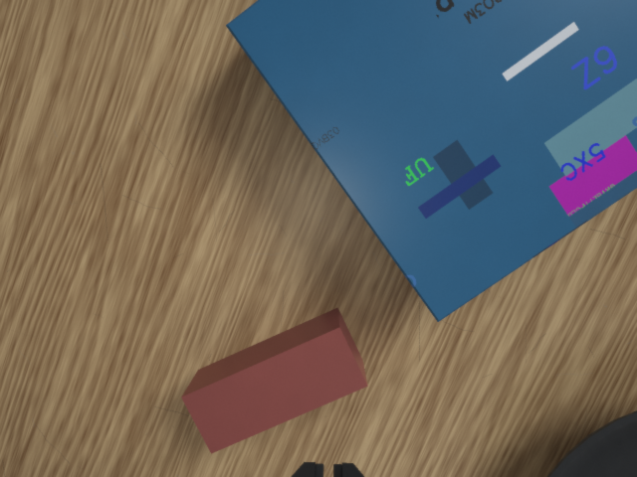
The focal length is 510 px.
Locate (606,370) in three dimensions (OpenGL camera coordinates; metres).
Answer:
(0.140, -0.064, -0.247)

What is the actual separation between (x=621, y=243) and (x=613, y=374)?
6.4 cm

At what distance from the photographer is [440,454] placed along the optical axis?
25.4 centimetres

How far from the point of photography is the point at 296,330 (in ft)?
0.78

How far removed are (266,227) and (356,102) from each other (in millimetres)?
77

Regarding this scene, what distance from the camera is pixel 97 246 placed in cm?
24.1

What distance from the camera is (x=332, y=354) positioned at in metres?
0.22

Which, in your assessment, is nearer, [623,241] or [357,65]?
[357,65]

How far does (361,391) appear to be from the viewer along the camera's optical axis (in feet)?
0.82

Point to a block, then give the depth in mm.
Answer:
[275, 381], 218 mm

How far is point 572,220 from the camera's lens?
0.19 meters

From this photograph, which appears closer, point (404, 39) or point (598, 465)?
point (404, 39)

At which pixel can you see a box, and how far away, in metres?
(459, 121), 0.190 metres

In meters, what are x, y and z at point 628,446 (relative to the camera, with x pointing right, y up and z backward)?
(0.151, -0.102, -0.248)

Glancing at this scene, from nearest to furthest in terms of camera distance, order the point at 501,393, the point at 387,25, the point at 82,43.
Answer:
the point at 387,25
the point at 82,43
the point at 501,393

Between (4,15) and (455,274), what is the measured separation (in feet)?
0.74

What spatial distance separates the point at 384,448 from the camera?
254 millimetres

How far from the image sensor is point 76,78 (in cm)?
22.9

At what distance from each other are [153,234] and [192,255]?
0.068ft
